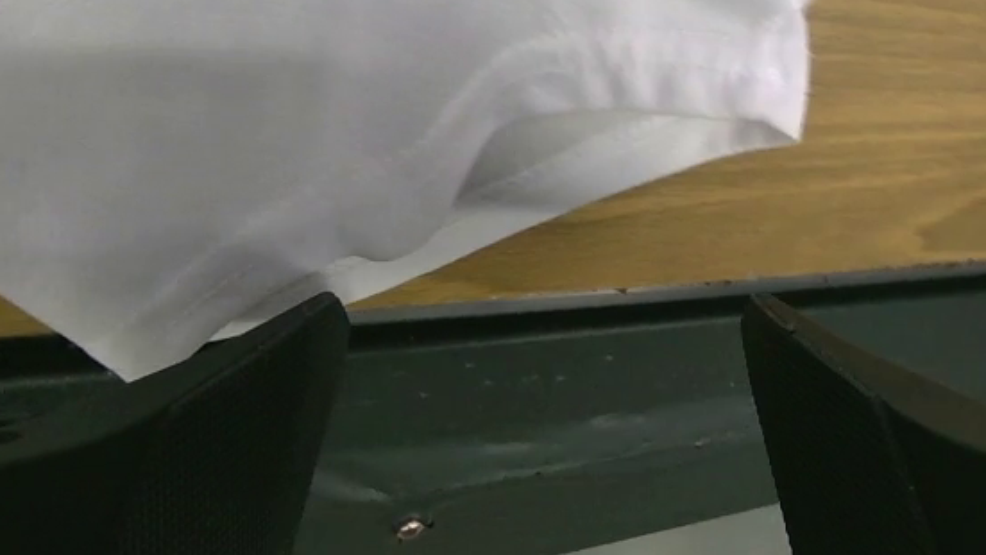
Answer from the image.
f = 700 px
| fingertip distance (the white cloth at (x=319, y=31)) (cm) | 7.0 |
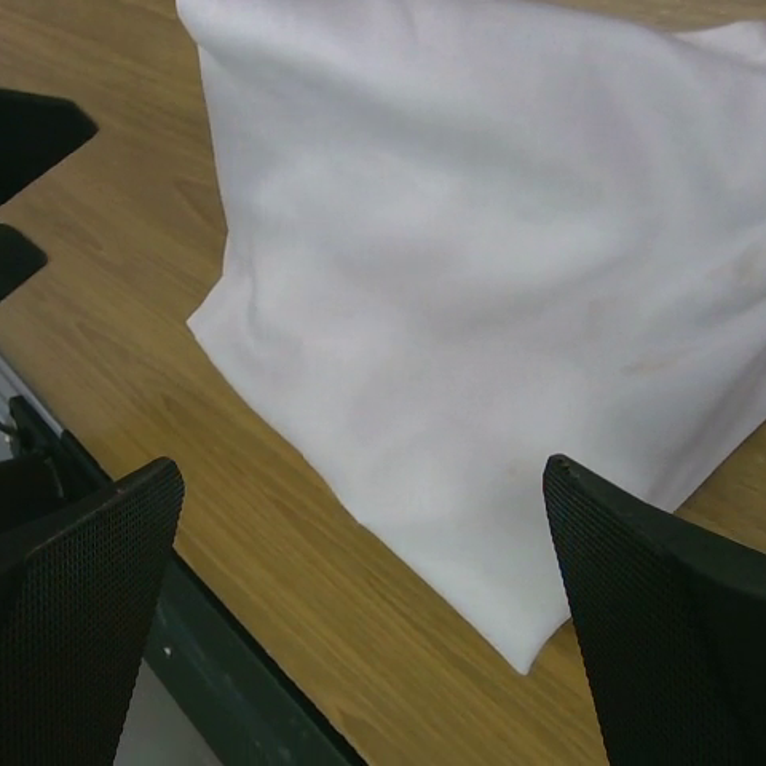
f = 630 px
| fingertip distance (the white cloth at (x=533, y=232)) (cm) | 9.3 |
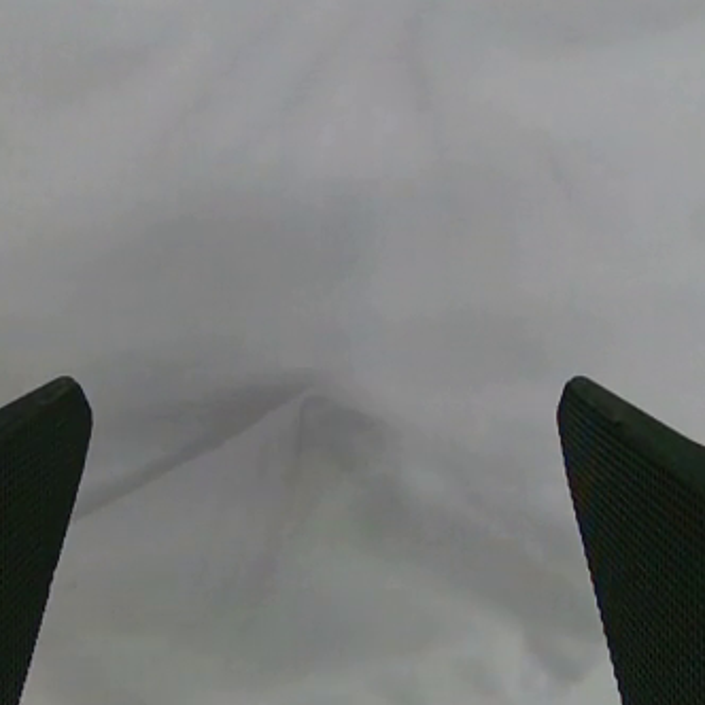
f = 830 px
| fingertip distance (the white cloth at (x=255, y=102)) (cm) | 9.5 |
